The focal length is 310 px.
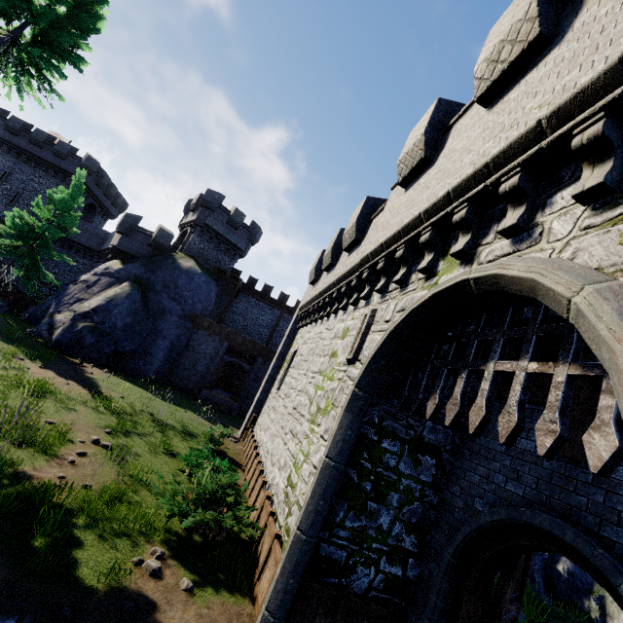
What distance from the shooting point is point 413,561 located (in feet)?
20.6

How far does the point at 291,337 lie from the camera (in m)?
19.0

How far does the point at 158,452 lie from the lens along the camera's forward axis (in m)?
11.2

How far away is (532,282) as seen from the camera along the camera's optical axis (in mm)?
3324

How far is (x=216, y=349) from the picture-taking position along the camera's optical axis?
2548cm

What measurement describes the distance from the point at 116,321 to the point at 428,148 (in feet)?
71.4

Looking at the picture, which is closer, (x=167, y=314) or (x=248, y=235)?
(x=167, y=314)

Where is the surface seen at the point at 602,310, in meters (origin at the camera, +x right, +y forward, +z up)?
(2.32, 2.49, 0.01)

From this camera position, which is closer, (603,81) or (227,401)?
(603,81)

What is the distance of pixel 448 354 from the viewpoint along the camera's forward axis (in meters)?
5.43

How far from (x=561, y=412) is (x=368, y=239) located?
789 centimetres

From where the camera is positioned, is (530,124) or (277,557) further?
(277,557)

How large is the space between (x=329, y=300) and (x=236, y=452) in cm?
873

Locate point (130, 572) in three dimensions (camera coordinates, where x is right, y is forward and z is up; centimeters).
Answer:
(-308, 530, -445)

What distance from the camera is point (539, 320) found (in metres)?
4.04

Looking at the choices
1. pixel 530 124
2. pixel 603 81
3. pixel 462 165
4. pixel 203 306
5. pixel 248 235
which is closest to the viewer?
pixel 603 81

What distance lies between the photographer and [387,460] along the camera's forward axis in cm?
646

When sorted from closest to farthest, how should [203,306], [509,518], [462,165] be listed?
1. [509,518]
2. [462,165]
3. [203,306]

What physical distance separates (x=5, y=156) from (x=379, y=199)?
43.7 m

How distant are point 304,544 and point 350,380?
3.29m

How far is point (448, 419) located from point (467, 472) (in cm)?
253

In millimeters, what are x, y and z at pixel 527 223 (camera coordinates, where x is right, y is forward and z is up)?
(2839, 4102, 1160)

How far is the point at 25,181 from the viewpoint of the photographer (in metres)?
33.8
